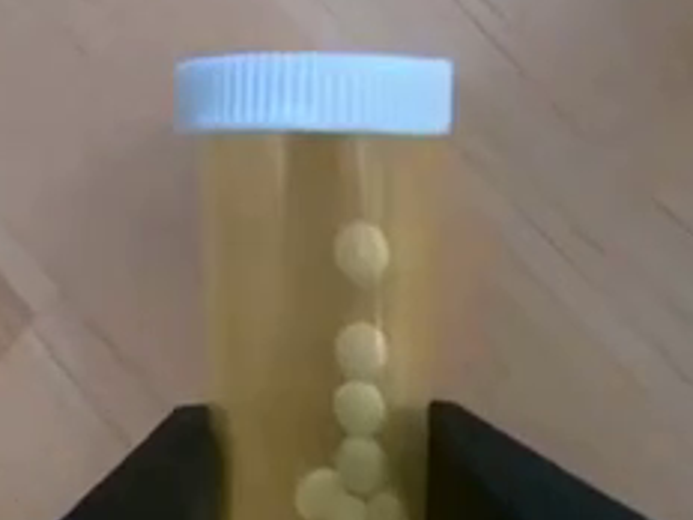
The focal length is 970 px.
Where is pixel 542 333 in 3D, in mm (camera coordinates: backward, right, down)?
(-95, 18, 7)

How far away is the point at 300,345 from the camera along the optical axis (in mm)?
95

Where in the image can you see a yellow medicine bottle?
(318,369)

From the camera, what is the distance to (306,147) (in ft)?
0.300

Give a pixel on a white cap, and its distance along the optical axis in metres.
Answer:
(315,97), 0.089 metres

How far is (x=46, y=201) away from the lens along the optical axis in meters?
0.104

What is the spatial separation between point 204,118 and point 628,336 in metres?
0.045

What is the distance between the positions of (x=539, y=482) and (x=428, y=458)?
1.5cm

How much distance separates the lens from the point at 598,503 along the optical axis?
0.081 m

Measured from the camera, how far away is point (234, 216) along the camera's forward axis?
0.312 feet

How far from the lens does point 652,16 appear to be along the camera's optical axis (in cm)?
8.8

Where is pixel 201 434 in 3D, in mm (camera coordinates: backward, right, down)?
(-95, -15, 17)

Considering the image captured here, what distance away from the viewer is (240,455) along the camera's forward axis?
9.8cm

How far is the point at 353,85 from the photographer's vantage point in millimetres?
89

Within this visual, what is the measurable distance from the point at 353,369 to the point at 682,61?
40 millimetres
